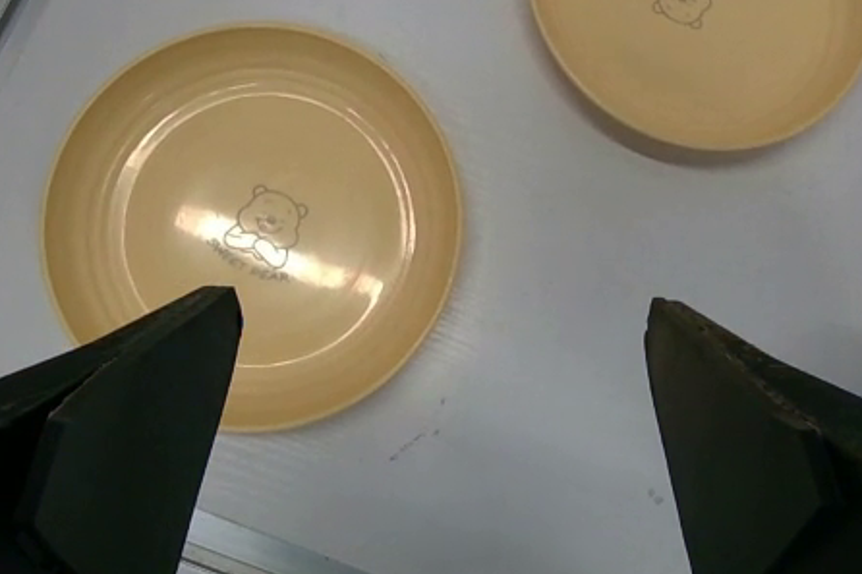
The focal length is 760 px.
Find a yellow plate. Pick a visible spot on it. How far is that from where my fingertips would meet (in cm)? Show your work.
Where the fingertips would meet: at (436, 312), depth ≈ 14.9 cm
Yellow plate: at (259, 161), depth ≈ 38.7 cm
Forward = object depth − fingertip depth = 38.7 − 14.9 = 23.8 cm
Right of the fingertips ≈ -10.0 cm
Down from the fingertips ≈ -5.0 cm
Total distance = √(forward² + right² + down²) = √(23.8² + (-10.0)² + (-5.0)²) = 26.3 cm
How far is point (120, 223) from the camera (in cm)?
37.2
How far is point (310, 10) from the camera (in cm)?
40.9
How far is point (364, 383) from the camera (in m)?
0.36
